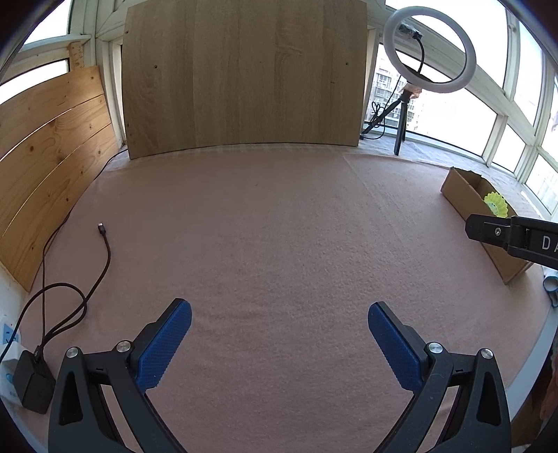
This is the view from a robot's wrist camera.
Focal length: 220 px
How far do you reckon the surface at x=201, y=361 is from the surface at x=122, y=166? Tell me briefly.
It comes to 0.448m.
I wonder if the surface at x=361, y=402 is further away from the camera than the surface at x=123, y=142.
no
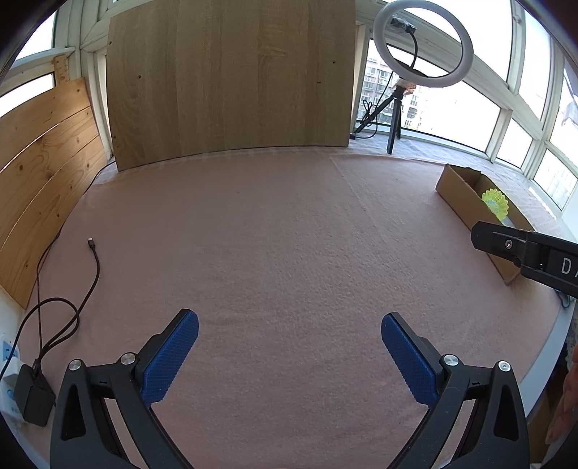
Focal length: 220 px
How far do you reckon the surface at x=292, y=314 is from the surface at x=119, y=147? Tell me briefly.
It comes to 0.499m.
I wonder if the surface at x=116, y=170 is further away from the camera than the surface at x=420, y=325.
yes
